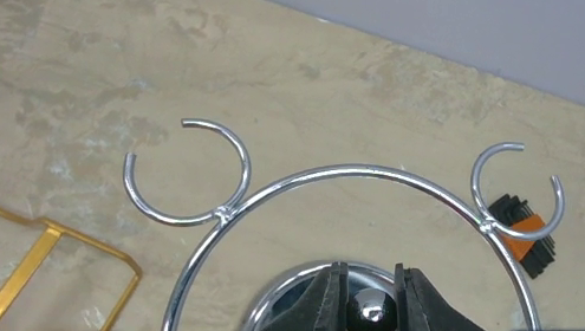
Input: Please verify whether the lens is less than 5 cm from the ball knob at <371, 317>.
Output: No.
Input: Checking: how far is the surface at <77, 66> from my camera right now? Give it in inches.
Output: 20.0 in.
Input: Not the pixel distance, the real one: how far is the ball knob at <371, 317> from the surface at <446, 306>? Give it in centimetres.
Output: 3.4 cm.
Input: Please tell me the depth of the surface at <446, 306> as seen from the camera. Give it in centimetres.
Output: 9.6 cm.
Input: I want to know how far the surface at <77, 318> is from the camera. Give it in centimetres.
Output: 42.1 cm.
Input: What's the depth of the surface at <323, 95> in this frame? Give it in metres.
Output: 0.513 m.
